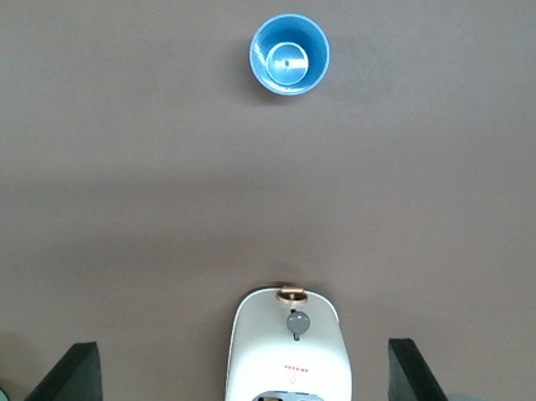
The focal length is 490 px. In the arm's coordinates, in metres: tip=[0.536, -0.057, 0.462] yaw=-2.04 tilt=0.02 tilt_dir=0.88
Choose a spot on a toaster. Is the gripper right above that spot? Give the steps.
Toaster: at (290, 385)
Going straight down, the gripper lands at: (271, 177)
Gap right in the picture ≈ 0.020 m
Gap up in the picture ≈ -0.192 m
Picture right, in the arm's axes = (cos(yaw), sin(yaw)) = (cos(-2.04), sin(-2.04)) = (-0.452, -0.892)
Picture up, in the arm's axes = (-sin(yaw), cos(yaw)) = (0.892, -0.452)
Move = gap right × picture right + gap up × picture up = 0.020 × (-0.452, -0.892) + (-0.192) × (0.892, -0.452) = (-0.180, 0.069) m
Goal = tip + move = (0.536, -0.057) + (-0.180, 0.069) = (0.356, 0.012) m
Distance to move = √((-0.180)² + 0.069²) = 0.193 m
Lined up (within 0.02 m)? 0.193 ≥ 0.02, so no
